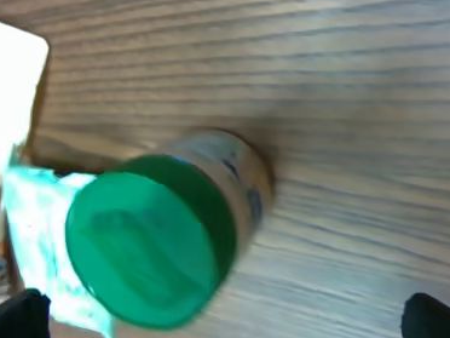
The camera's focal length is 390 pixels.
Could the gripper sweep through the whole left half of the photo and hit the smooth green plastic lid? Return JSON. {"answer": "yes"}
Could the gripper sweep through the whole left half of the photo and hit the smooth green plastic lid? Return JSON. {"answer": "yes"}
